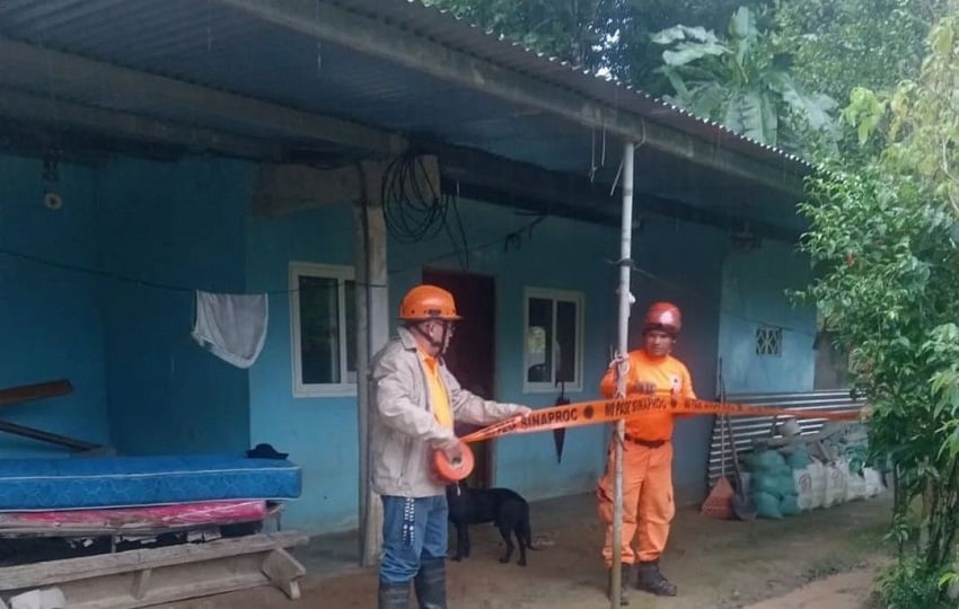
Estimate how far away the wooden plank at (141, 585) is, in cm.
525.8
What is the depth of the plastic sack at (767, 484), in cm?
916.4
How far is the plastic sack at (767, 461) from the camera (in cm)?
923.4
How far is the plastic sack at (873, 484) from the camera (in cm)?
1064.1
